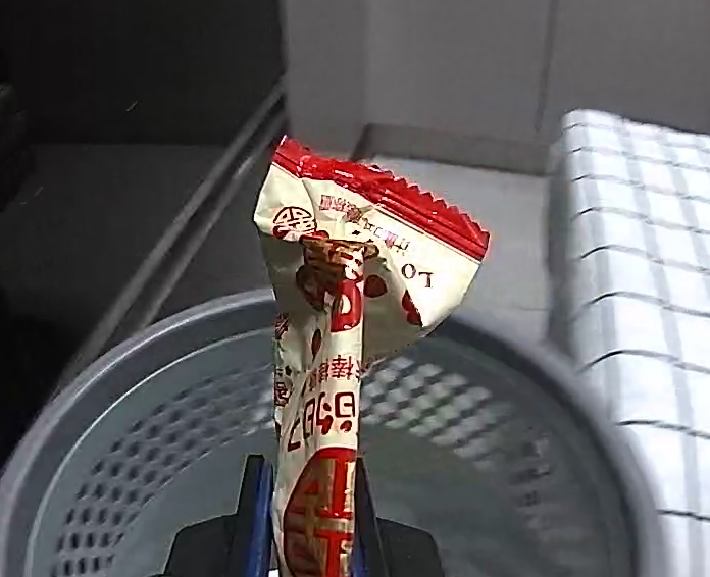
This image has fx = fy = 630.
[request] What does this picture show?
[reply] A gripper is holding a cream and red food wrapper over a grey perforated basket, next to a white checked cloth.
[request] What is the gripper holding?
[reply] A cream and red snack wrapper
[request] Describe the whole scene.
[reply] A gripper holds a crumpled cream and red wrapper with printed characters above a grey basket with holes in its sides. To the right is a white cloth with a dark checked pattern, and behind are a grey floor and plain pale panels. The left side of the scene is dark.
[request] What's the distance from my viewpoint to point (694, 97)?
[reply] 1056 millimetres
[request] How far does the camera sit from point (374, 184)?
[reply] 125 millimetres
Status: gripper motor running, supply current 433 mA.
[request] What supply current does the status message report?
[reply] 433 mA
[request] i need the depth for point (592, 213)
[reply] 409 millimetres
[request] how far is point (402, 416) from the grey perforated bin at (121, 432) in real life
[reply] 150 millimetres
